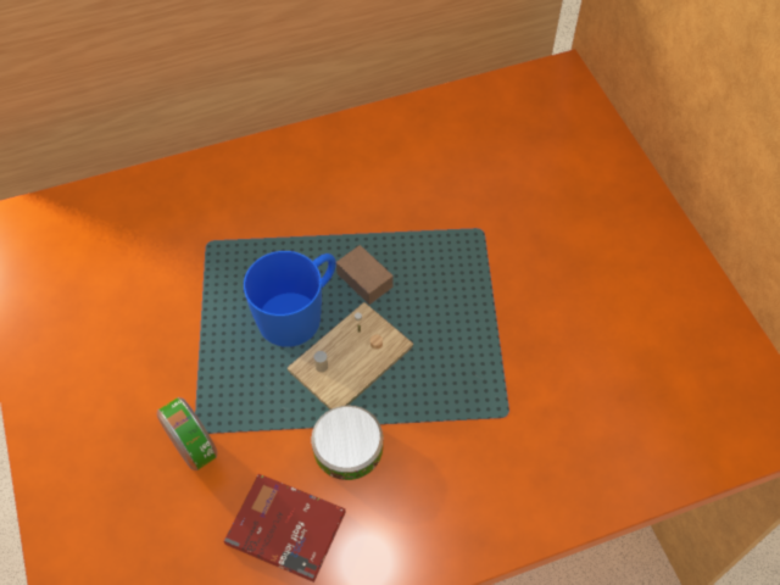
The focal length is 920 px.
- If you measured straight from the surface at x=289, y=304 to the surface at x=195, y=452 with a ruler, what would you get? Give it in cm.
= 26
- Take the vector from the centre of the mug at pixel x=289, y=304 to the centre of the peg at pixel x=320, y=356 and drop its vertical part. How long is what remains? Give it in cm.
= 9
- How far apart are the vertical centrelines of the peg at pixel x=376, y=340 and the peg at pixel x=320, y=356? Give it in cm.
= 8
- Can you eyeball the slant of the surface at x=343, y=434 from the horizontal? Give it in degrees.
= 0
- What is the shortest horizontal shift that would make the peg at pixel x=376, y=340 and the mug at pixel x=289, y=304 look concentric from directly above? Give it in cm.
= 12
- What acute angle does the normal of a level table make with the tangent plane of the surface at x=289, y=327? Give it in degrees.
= 4
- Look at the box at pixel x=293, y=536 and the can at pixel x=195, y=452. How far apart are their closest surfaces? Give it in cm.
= 5
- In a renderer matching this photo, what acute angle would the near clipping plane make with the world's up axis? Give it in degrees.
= 58
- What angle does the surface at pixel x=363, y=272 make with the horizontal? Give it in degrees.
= 0
